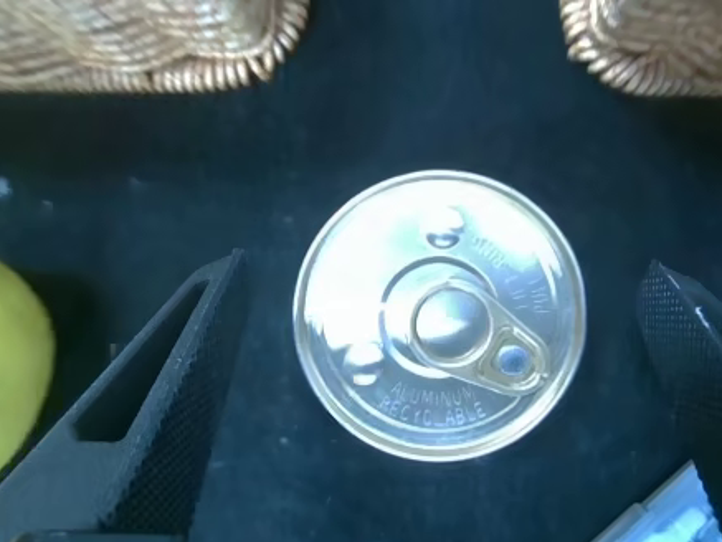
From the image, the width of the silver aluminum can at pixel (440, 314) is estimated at 6.6 cm.
